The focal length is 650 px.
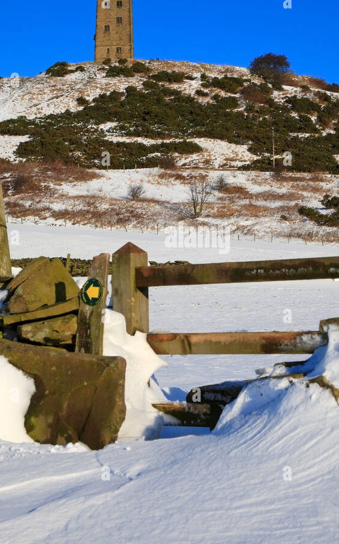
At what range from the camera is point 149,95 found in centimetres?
5299

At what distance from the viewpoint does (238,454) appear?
11.9 feet

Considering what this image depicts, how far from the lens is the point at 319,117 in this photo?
5114cm

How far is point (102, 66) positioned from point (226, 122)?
764 inches

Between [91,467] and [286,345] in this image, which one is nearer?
[91,467]

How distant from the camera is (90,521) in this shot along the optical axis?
3.09 m

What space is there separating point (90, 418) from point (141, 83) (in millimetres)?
54719

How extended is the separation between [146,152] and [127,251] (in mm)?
38169

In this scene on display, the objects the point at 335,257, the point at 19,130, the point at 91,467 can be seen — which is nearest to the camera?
the point at 91,467

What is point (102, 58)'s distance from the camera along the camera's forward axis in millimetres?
76502

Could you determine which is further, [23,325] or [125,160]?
[125,160]

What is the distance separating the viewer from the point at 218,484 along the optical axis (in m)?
3.33

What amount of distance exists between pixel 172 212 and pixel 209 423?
2595 cm

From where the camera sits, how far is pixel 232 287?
1740cm

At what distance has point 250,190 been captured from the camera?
113ft

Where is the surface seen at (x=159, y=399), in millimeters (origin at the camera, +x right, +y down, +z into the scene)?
(-83, 1079, 5491)

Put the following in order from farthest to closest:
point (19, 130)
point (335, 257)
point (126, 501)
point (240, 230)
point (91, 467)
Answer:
point (19, 130) → point (240, 230) → point (335, 257) → point (91, 467) → point (126, 501)

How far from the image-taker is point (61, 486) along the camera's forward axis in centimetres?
363

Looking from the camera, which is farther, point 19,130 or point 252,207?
point 19,130

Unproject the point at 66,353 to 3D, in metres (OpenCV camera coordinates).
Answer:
(-0.79, 0.63, 5.01)

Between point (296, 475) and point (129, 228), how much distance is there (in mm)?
24873

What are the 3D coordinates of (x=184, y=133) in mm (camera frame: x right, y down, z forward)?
(1122, -10039, 46782)

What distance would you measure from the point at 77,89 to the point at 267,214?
3285cm
